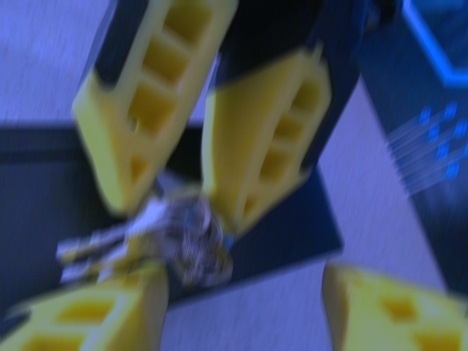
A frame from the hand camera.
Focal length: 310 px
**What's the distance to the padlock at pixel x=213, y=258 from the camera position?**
79 mm

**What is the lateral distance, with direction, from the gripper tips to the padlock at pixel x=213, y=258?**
left 8 mm

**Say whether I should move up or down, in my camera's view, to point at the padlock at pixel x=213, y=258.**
up

